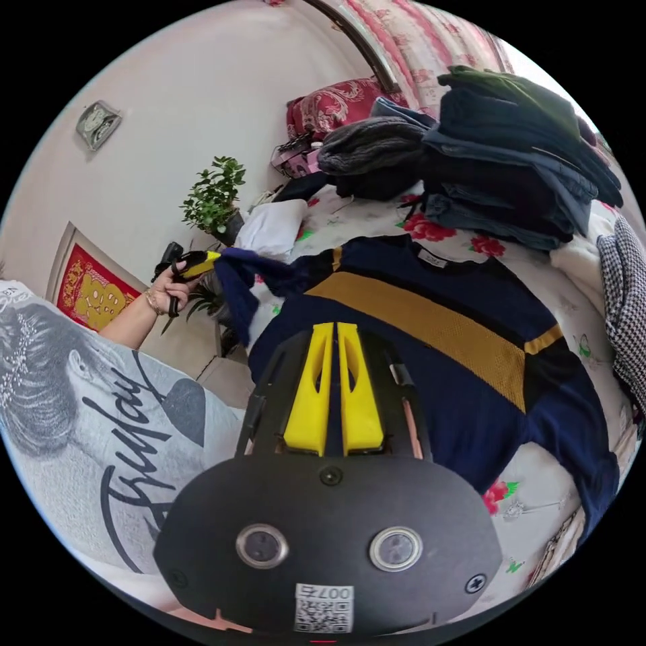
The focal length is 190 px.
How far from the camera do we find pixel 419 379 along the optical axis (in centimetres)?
26.7

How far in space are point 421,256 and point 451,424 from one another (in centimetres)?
34.2

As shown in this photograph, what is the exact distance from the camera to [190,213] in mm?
757

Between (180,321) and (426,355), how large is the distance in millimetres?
2057

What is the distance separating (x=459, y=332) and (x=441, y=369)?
7.4 cm

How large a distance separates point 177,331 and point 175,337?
87 millimetres

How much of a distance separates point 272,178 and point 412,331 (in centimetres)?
156.7

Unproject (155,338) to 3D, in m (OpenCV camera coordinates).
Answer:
(-1.741, 0.092, 1.484)

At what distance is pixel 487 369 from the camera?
0.728ft

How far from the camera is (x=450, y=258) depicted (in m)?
0.35

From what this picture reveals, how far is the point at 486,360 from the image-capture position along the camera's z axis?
0.23m

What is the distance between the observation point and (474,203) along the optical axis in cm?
28.6

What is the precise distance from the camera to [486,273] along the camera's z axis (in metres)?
0.28

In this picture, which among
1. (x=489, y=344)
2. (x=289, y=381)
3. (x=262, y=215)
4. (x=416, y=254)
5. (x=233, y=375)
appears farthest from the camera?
(x=233, y=375)

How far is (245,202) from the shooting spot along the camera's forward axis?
3.884ft

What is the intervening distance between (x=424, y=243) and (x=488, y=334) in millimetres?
272

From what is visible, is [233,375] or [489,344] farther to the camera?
[233,375]

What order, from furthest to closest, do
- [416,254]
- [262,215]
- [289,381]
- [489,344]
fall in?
[262,215]
[416,254]
[489,344]
[289,381]

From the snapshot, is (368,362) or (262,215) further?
(262,215)

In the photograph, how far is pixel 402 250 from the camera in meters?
0.40

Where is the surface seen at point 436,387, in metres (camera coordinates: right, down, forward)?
(0.170, 0.088, 0.249)

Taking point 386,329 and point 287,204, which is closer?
point 386,329

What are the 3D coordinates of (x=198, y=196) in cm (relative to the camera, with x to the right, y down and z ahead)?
(-66.8, -71.3, 72.3)
